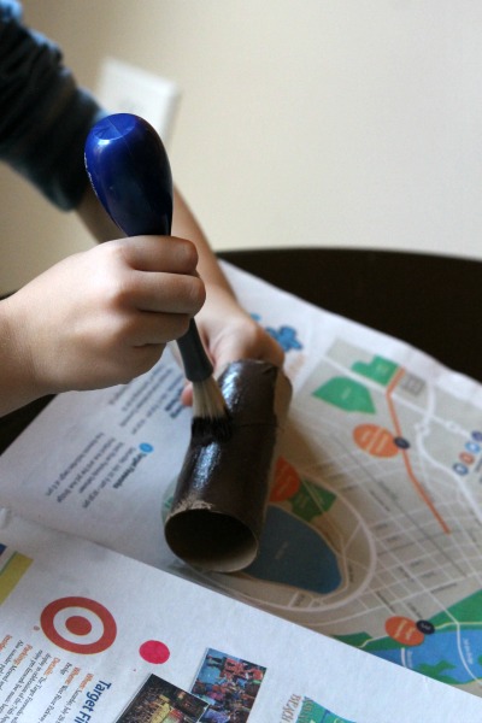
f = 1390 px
> How wide do my fingers need to spread to hold the brown painted tube at <231, 472>? A rough figure will do. Use a full sentence.
The width across the brown painted tube at <231, 472> works out to 4 cm.
> The brown painted tube at <231, 472> or the electrical outlet cover, which one's closer? Use a full sentence.
Between the electrical outlet cover and the brown painted tube at <231, 472>, the lens is nearest to the brown painted tube.
